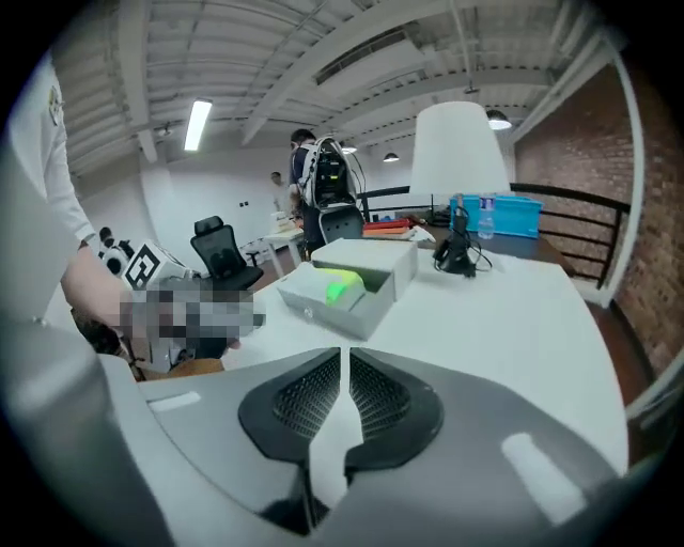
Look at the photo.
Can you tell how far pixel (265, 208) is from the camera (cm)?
345.6 centimeters from the camera.

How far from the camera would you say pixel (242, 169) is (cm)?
It's roughly 294.0 centimeters from the lens.

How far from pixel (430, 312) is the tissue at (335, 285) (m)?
0.175 meters or so.

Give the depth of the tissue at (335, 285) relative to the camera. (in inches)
About 10.7 inches from the camera.

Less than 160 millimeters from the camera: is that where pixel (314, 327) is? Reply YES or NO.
NO

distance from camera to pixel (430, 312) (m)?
0.263 meters from the camera.

